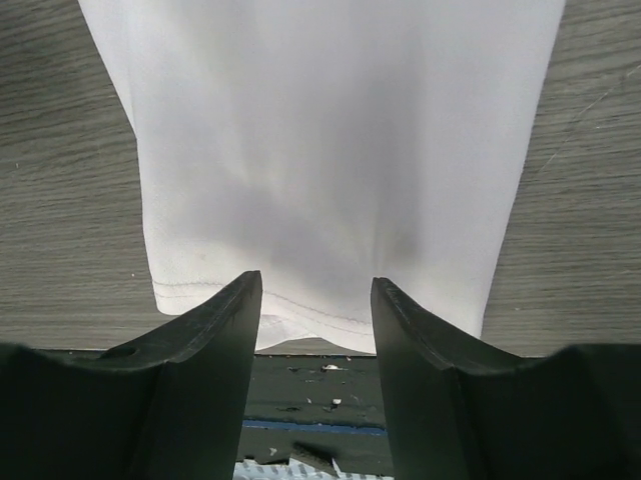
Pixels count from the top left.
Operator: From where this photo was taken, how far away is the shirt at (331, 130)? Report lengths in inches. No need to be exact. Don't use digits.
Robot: Six inches
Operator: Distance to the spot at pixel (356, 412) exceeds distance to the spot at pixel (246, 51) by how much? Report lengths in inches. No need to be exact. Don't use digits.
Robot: Four inches
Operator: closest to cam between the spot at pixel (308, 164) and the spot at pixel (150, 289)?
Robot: The spot at pixel (308, 164)
